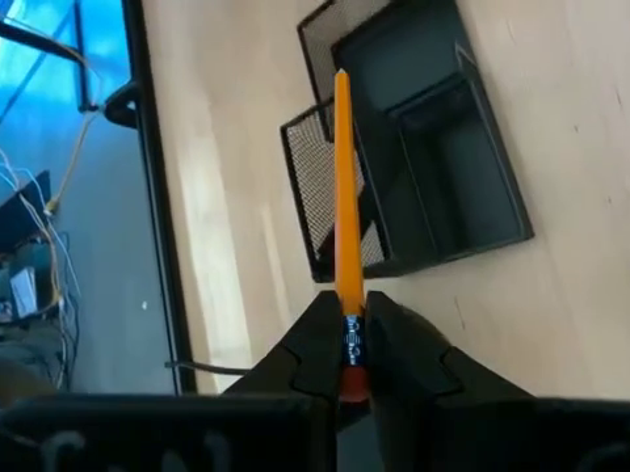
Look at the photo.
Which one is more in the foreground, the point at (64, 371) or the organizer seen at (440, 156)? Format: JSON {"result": "organizer seen at (440, 156)"}
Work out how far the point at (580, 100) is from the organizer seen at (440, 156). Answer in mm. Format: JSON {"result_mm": 89}
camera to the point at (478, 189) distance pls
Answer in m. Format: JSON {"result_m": 0.284}
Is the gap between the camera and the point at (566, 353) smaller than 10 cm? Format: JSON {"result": false}
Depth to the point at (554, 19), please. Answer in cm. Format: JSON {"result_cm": 26.4}
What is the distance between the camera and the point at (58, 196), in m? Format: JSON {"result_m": 2.696}
